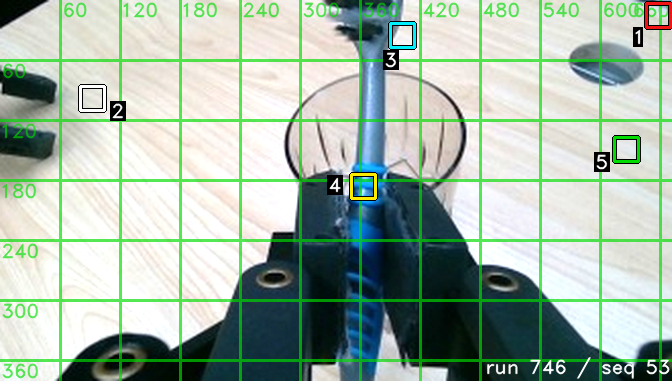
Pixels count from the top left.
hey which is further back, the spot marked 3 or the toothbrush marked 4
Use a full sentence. For the spot marked 3 versus the toothbrush marked 4, the deeper object is the spot marked 3.
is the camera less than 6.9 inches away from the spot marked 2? No
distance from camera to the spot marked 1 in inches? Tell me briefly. The depth of the spot marked 1 is 14.2 inches.
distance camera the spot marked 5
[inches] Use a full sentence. The camera is separated from the spot marked 5 by 11.4 inches.
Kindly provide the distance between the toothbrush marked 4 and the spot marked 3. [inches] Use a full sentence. Measured point to point, the toothbrush marked 4 and the spot marked 3 are 12.7 inches apart.
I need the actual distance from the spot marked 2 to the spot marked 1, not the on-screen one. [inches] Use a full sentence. Between the spot marked 2 and the spot marked 1, the distance is 19.1 inches.
